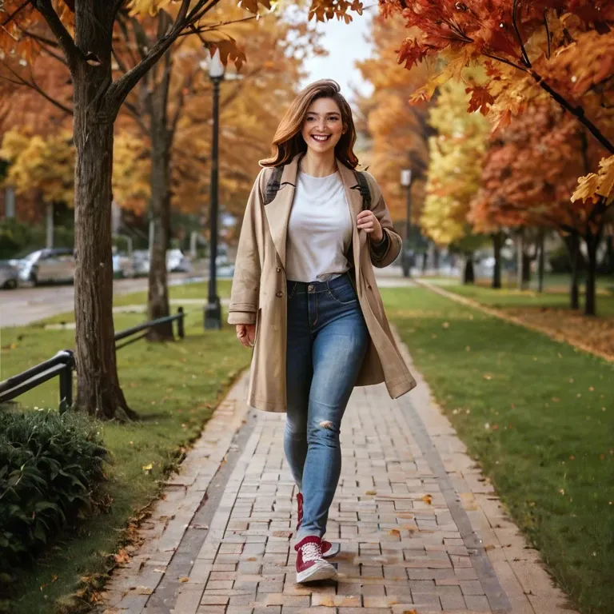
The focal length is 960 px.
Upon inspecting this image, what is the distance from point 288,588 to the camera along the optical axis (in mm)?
4070

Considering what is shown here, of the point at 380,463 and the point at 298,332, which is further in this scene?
the point at 380,463

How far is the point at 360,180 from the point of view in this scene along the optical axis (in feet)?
14.2

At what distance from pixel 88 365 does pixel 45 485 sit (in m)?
2.86

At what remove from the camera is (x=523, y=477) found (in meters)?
6.10

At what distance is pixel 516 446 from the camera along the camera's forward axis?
7074 mm

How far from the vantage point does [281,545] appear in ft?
15.4

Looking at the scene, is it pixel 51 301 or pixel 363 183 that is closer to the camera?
pixel 363 183

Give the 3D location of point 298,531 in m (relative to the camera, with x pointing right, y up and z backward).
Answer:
(-0.04, -0.98, -4.22)

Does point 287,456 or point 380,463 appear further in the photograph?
point 380,463

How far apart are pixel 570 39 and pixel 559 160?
13.9m

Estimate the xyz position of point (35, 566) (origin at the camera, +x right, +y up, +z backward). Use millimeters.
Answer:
(-1166, -1114, -4141)

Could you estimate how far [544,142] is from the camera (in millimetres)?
19000

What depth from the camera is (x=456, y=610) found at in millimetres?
3846

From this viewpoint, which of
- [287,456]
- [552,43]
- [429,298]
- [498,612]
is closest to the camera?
[498,612]

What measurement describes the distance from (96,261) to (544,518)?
12.2ft

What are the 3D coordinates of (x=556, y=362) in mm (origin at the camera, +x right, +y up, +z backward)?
(3266, -726, -12602)

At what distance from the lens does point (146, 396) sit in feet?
29.8

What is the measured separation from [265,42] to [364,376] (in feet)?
54.9

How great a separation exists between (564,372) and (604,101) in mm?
4307

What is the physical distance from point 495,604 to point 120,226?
5876cm

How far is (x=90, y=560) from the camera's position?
4230 millimetres

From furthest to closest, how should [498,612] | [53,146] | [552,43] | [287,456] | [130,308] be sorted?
[53,146]
[130,308]
[552,43]
[287,456]
[498,612]
